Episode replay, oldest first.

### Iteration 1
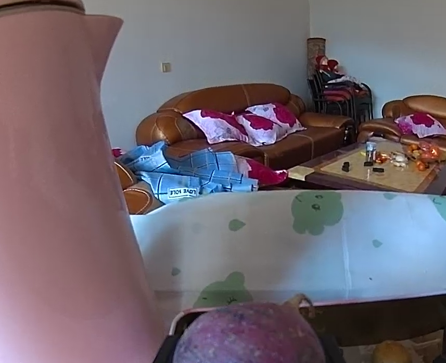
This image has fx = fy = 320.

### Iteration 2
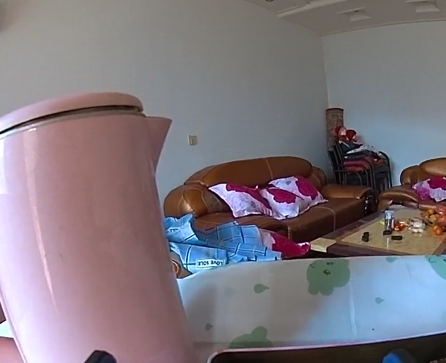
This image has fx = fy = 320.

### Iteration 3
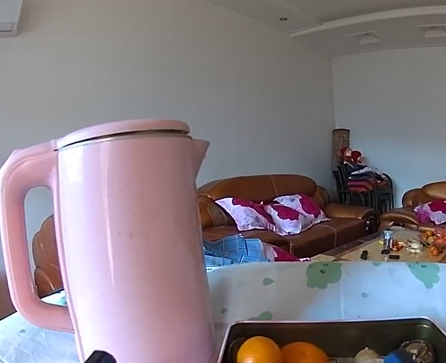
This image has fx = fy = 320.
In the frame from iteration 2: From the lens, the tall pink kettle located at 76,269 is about 0.160 m away.
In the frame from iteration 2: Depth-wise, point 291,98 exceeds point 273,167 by 0.717 m.
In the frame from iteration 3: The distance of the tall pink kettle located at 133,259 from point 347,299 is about 0.241 m.
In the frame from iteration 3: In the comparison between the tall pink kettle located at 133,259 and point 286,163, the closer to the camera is the tall pink kettle located at 133,259.
